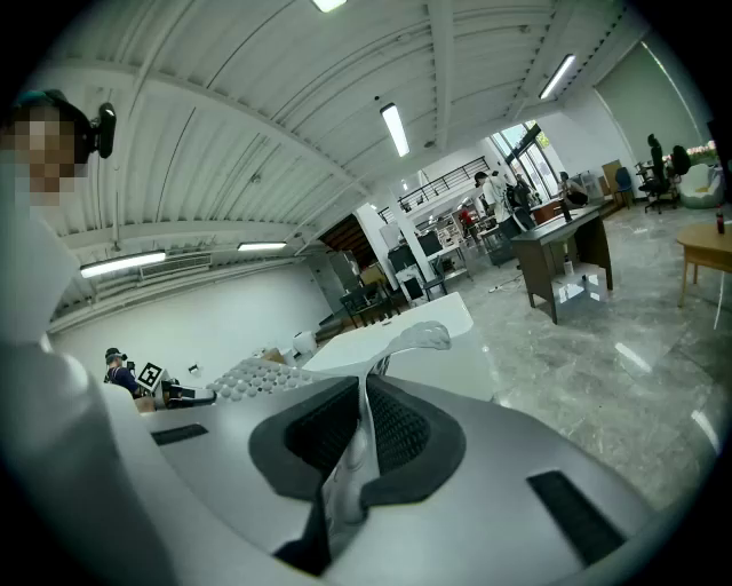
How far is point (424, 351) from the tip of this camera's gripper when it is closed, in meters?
0.942

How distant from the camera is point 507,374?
36.92 inches

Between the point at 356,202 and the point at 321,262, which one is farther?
the point at 321,262

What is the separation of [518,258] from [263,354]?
4.047 m

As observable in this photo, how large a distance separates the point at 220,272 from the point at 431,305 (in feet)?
12.495

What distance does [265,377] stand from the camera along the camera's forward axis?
1.242ft

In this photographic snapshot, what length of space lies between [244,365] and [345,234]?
498.7 centimetres

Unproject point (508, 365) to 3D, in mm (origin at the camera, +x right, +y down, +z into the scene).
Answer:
(1092, 571, 1000)

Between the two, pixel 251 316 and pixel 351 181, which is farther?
pixel 251 316

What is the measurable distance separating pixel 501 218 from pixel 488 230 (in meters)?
0.900

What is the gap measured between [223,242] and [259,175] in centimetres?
156.9

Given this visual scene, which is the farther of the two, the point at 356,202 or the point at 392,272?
the point at 392,272

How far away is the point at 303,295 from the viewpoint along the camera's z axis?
17.191 ft

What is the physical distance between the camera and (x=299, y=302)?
5.003 meters

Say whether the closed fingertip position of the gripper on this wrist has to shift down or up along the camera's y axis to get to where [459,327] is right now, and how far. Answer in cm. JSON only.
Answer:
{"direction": "down", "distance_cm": 16.3}

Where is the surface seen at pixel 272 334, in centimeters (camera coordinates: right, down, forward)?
(-222.2, 112.6, 392.9)

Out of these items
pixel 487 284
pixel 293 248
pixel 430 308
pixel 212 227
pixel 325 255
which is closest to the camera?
pixel 430 308

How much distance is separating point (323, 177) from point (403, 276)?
2.373 m

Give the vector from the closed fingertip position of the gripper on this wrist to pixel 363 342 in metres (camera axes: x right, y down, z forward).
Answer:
(0.013, 0.411, 1.354)

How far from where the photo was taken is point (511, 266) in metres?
2.712

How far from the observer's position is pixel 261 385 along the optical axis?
1.163 feet

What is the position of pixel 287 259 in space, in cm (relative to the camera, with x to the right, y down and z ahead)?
(-223.7, -90.5, 488.8)

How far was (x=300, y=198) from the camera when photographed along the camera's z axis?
9.462 ft

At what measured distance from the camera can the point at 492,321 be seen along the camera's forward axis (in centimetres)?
163.5

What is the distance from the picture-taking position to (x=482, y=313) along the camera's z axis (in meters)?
1.914

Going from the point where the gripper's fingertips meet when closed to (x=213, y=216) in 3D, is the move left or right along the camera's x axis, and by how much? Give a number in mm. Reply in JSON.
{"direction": "left", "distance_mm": 2176}

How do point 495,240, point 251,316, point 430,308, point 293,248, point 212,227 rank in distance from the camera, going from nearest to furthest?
point 430,308 → point 212,227 → point 495,240 → point 251,316 → point 293,248
